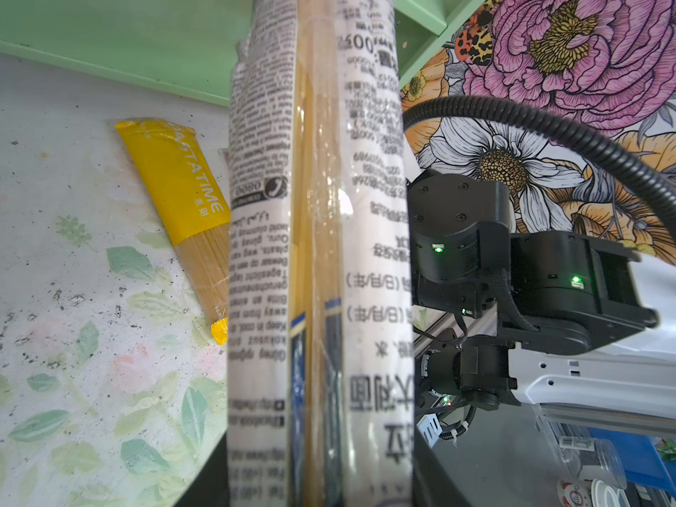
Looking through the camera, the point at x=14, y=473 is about 223 millimeters away.
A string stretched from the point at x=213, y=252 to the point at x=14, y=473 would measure 232 millimeters.
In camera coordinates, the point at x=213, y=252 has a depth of 330 millimeters.
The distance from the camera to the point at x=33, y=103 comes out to 290 millimeters.
